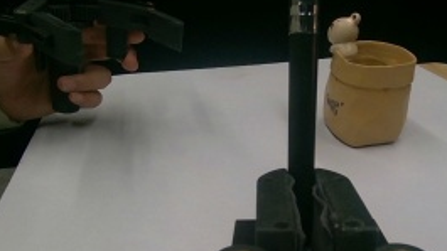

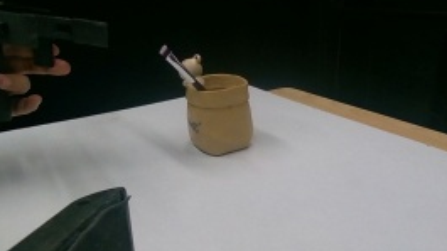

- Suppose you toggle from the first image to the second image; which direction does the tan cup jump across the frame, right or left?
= left
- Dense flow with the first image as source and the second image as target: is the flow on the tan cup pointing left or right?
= left
